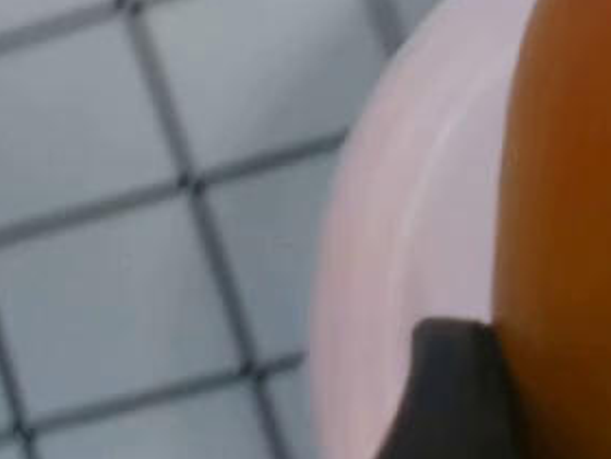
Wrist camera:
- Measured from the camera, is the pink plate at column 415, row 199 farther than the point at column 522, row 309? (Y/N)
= Y
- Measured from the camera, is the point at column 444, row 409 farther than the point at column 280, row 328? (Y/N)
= N
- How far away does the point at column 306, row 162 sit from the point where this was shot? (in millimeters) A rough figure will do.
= 260
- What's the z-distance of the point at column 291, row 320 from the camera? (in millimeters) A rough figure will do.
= 260
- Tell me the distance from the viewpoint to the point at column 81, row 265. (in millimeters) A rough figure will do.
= 272
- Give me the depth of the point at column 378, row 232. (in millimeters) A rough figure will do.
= 250
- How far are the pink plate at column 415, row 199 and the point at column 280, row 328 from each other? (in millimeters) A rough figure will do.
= 37
